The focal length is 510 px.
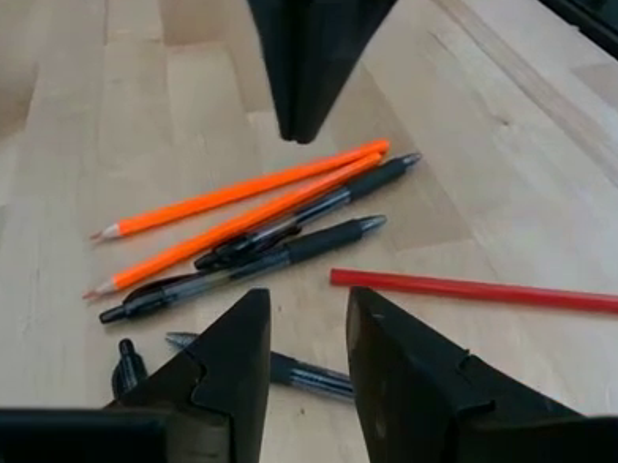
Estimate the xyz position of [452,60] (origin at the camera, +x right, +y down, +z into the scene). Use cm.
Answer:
(10.4, -12.5, 38.1)

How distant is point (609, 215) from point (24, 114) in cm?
35.0

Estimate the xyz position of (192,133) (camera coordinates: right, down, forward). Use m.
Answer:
(-0.073, -0.060, 0.309)

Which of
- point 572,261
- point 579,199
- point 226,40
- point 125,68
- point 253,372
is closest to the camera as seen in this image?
point 253,372

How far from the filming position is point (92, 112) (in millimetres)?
321

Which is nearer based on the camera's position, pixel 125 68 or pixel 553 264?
pixel 553 264

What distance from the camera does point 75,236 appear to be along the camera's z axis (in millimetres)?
248

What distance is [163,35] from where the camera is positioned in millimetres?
394

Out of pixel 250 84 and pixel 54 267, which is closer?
pixel 54 267

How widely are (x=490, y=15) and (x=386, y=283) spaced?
12.19 inches

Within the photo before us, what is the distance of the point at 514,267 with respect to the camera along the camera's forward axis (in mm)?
250

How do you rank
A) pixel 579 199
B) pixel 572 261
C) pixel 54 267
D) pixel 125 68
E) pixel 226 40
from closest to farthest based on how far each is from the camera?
pixel 54 267
pixel 572 261
pixel 579 199
pixel 125 68
pixel 226 40

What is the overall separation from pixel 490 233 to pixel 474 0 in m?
0.28

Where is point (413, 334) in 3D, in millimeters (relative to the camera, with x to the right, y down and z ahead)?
(16, 16, 84)

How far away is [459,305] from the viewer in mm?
233

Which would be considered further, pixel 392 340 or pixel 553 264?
pixel 553 264

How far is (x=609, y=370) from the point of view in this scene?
0.709ft

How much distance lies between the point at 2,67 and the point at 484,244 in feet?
1.15

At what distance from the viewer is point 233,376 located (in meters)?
0.07

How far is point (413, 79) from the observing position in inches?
14.25

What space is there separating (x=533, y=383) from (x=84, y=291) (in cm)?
19.4

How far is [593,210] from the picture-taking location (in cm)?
28.0

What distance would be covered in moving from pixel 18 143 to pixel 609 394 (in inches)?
12.91
